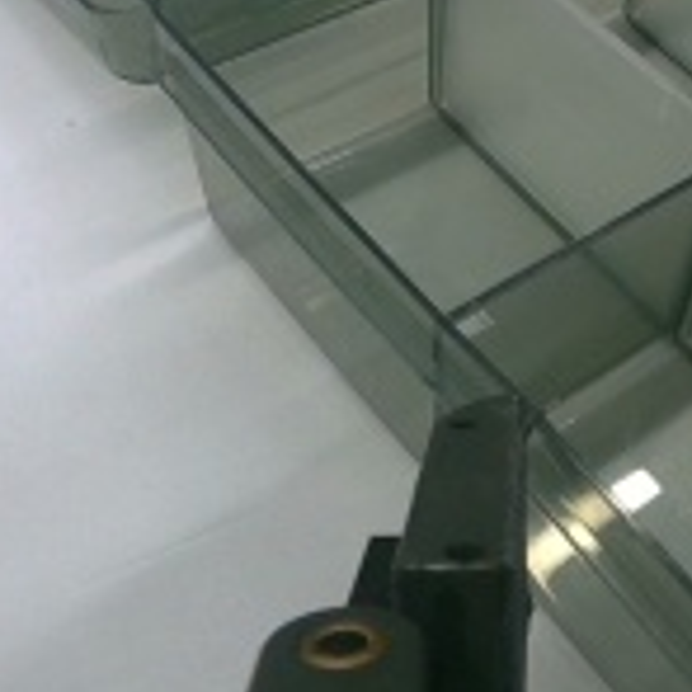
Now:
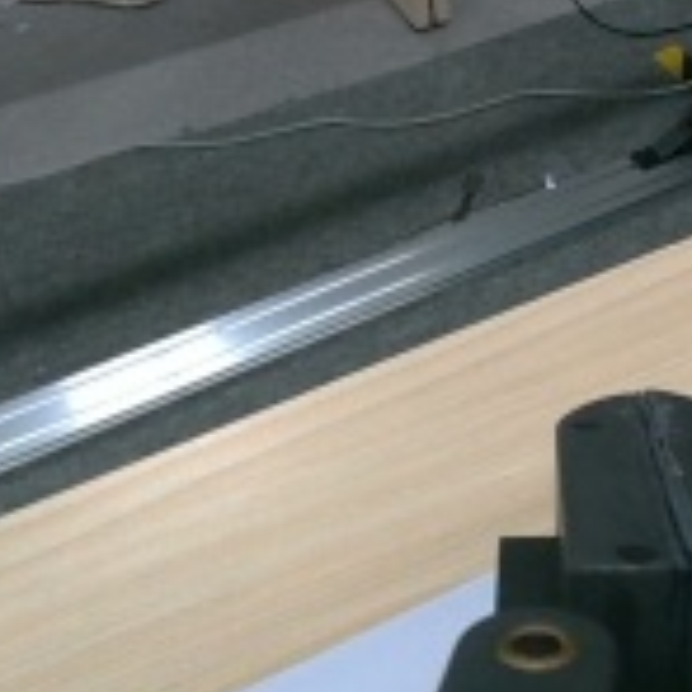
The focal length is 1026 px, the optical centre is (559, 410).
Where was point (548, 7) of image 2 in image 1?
out of view
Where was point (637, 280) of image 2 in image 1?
out of view
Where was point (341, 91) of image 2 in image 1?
out of view
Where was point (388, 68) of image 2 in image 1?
out of view
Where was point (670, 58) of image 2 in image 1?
out of view
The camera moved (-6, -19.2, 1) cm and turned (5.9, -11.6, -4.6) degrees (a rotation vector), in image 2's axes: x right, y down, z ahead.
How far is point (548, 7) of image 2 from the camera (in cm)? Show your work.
Match in image 1: out of view, so can't triangulate
Depth by eye: about 164.5 cm
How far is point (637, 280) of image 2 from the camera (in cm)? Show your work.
Match in image 1: out of view, so can't triangulate
Depth by eye: about 36.8 cm
